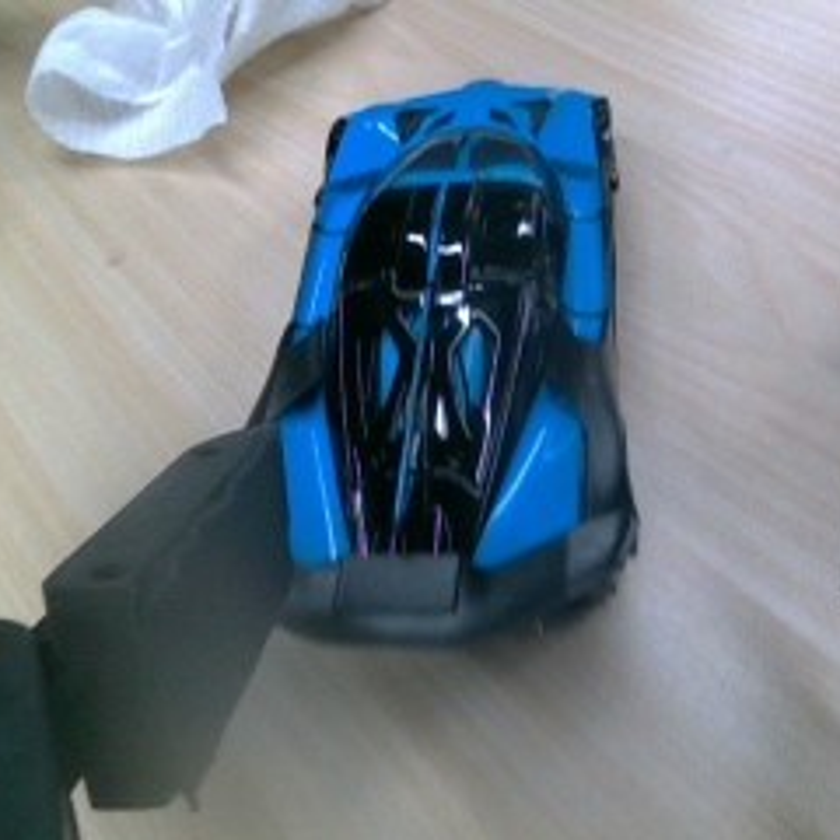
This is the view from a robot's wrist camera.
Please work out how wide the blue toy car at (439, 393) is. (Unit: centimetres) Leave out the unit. 6.1
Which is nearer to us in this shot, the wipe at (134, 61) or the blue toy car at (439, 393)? blue toy car
